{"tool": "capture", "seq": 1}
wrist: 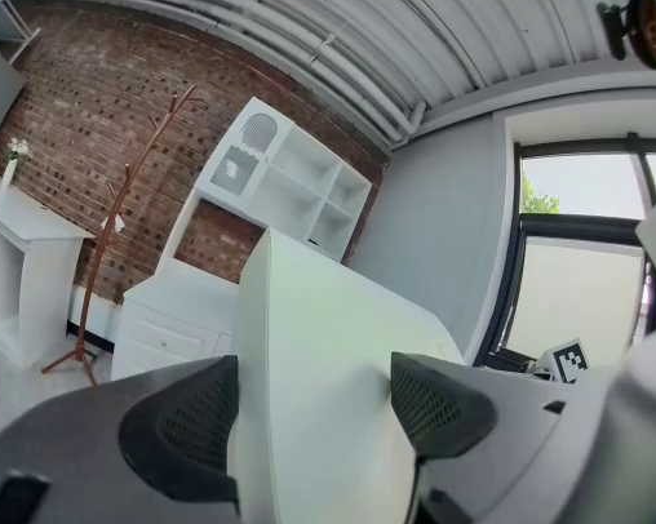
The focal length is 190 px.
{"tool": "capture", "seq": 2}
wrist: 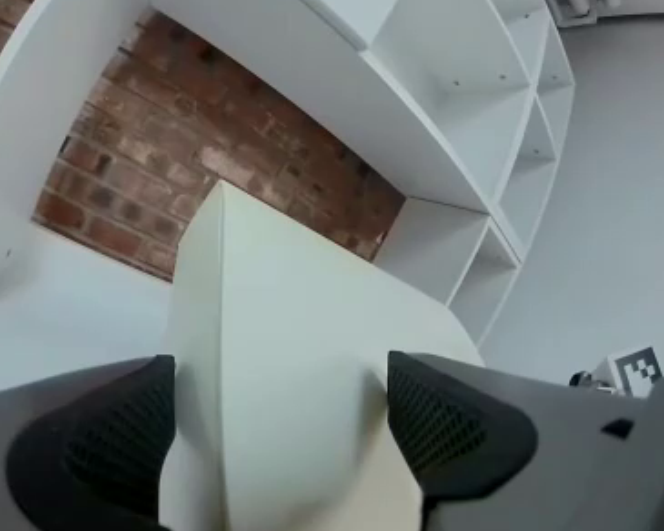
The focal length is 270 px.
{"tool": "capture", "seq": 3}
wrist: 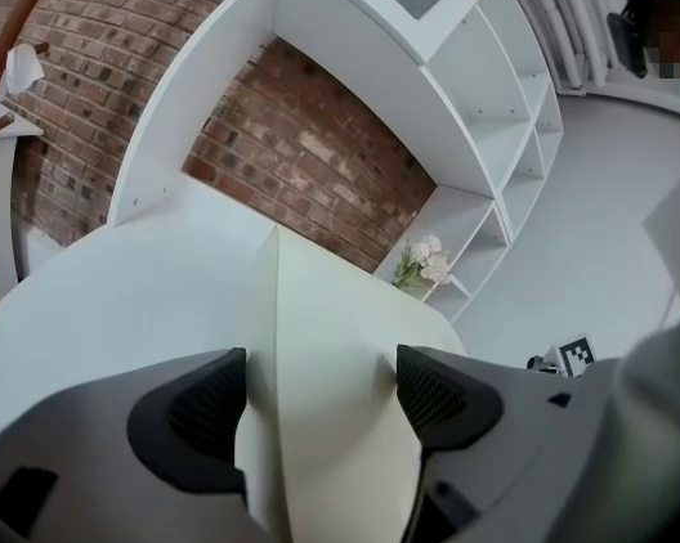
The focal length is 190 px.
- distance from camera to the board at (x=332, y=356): 9.2 cm
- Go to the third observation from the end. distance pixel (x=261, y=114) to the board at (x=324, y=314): 130.2 cm
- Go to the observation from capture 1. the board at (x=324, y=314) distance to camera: 10.0 cm
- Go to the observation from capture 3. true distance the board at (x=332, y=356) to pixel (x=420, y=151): 62.8 cm
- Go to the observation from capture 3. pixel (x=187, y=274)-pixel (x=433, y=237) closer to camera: pixel (x=187, y=274)
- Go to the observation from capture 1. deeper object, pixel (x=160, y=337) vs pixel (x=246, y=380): pixel (x=160, y=337)
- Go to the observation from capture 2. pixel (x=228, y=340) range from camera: 7.3 cm
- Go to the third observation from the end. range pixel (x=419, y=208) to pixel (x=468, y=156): 55.0 cm
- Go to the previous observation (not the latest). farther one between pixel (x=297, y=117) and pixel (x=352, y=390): pixel (x=297, y=117)
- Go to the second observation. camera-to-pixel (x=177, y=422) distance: 7.7 cm
